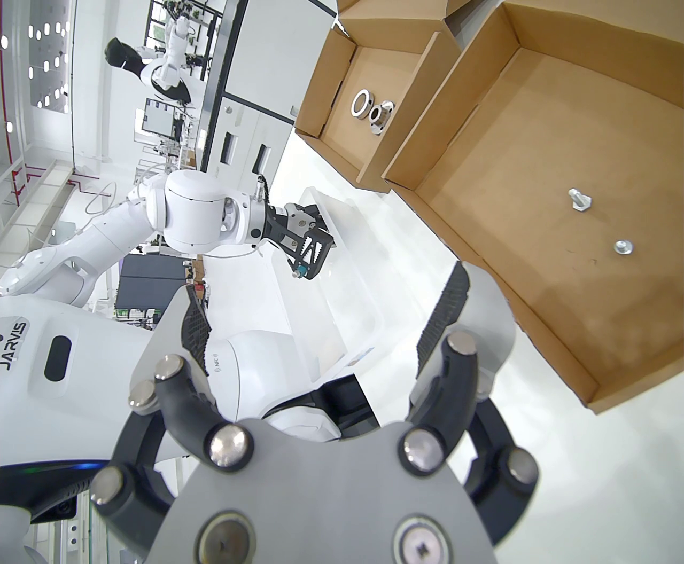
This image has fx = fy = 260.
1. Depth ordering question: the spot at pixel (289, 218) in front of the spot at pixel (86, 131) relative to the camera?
Yes
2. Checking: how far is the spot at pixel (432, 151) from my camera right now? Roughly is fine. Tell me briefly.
I'd say 335 mm.
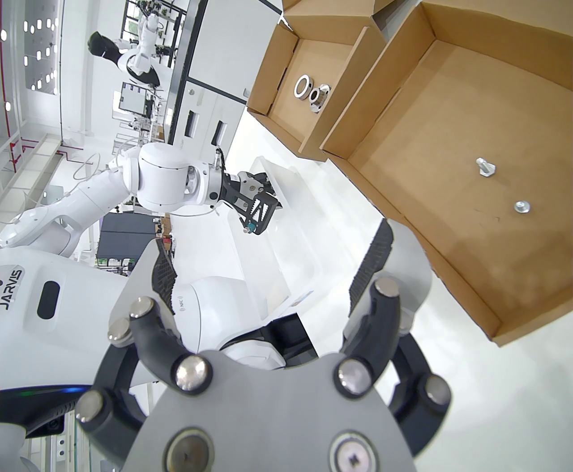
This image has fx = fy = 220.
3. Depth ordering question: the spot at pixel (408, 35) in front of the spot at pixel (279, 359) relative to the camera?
Yes
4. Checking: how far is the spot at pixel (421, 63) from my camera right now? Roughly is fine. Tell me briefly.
I'd say 283 mm.
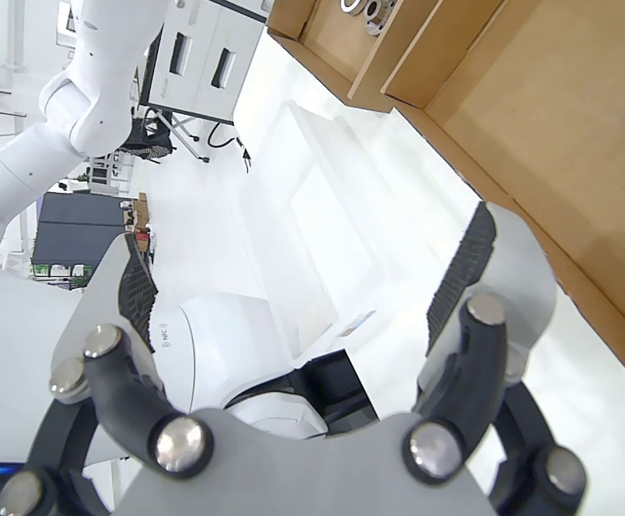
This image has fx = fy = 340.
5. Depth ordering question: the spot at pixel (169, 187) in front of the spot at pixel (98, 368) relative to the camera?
No
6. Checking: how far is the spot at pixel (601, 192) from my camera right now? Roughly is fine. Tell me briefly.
I'd say 237 mm.
